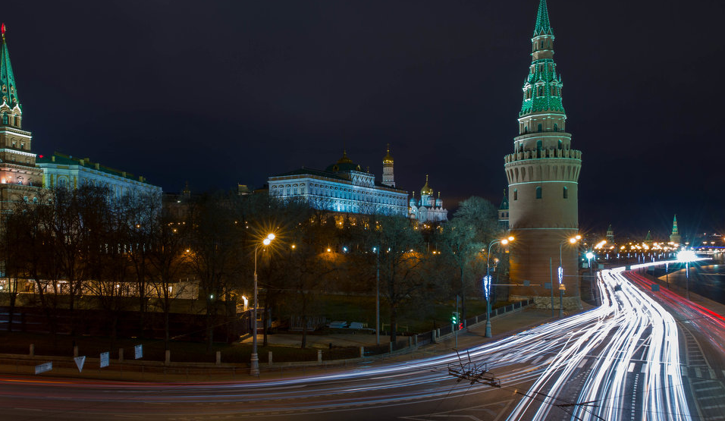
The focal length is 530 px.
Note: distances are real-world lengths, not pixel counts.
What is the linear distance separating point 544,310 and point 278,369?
131 feet

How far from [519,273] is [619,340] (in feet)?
89.4

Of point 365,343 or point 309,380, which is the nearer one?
point 309,380

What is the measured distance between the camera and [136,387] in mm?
25661

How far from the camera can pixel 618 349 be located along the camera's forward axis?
35.2m

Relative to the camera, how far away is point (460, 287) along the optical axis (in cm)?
5368

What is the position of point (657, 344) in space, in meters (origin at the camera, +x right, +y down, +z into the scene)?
(19.68, 8.95, 37.36)

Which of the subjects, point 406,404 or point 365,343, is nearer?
point 406,404

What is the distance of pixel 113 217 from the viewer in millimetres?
48454

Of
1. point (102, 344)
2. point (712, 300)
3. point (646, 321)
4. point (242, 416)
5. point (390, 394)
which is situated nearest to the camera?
point (242, 416)

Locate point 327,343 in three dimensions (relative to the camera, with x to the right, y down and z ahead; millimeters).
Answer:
(-2690, 9987, 40213)

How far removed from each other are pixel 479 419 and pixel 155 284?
1127 inches

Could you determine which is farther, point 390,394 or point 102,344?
point 102,344

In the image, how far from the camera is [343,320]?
50957 mm

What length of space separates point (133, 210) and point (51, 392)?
23216 millimetres

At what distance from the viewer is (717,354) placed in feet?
110

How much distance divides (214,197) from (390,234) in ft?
52.7

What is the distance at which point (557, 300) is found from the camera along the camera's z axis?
63.0 meters

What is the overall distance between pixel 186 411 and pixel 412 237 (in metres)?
31.8

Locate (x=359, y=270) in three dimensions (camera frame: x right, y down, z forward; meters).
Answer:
(-0.31, 5.72, 51.15)

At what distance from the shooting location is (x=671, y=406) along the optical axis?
21898 mm

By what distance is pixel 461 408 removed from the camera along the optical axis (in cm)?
2141

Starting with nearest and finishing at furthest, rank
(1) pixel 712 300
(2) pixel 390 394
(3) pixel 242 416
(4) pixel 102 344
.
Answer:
(3) pixel 242 416
(2) pixel 390 394
(4) pixel 102 344
(1) pixel 712 300
